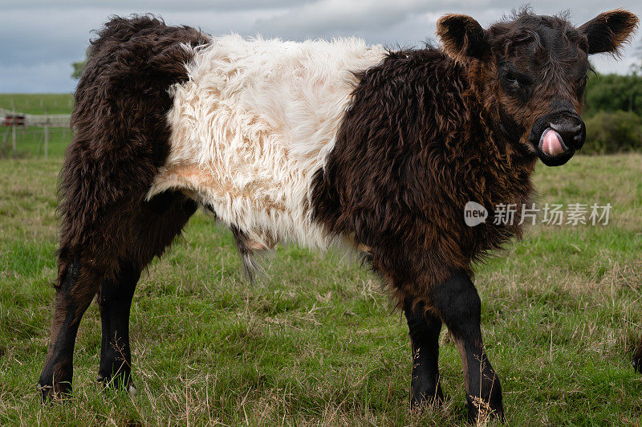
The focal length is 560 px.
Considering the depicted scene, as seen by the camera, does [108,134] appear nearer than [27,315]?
Yes

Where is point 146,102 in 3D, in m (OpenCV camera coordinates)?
(-1.15, -0.73, 3.71)

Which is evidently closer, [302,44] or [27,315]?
[302,44]

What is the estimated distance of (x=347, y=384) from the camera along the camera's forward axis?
3.71 metres

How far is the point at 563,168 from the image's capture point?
1146 centimetres

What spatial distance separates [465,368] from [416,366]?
579mm

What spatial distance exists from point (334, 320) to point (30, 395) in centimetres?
243

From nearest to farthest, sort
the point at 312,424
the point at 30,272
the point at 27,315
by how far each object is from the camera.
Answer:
the point at 312,424 < the point at 27,315 < the point at 30,272

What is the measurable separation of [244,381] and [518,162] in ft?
7.48

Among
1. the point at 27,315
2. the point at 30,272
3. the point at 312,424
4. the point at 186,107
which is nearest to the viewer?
the point at 312,424

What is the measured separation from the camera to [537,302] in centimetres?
504

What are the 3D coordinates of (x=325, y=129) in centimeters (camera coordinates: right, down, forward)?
(3, -52, 351)

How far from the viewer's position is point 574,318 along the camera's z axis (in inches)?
184

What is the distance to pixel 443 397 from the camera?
3635mm

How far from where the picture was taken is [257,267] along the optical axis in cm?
425

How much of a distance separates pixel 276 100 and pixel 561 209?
5.98 m

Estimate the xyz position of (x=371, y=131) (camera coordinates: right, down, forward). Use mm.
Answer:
(299, -482, 3311)

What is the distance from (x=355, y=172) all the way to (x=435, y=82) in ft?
2.37

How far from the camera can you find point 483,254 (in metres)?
3.42

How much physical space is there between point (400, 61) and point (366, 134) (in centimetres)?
56

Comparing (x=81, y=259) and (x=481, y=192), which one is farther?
(x=81, y=259)

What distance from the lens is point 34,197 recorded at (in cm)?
916

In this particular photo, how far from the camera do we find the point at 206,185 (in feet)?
12.5
